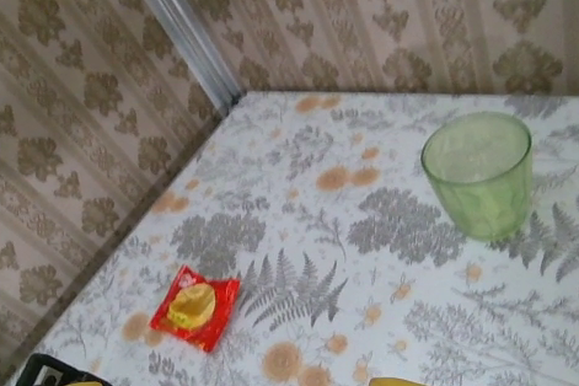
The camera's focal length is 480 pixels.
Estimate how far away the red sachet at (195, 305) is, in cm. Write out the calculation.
Actual size ≈ 7.3 cm
Opposite edges: (182, 338), (207, 279)
Apparent size = √((207 − 182)² + (338 − 279)²) = 64 px
Depth = focal length × actual size / apparent size = 480 × 7.3 / 64 = 54.8 cm
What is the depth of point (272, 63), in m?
0.778
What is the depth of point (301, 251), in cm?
54.2
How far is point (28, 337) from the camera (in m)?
0.750
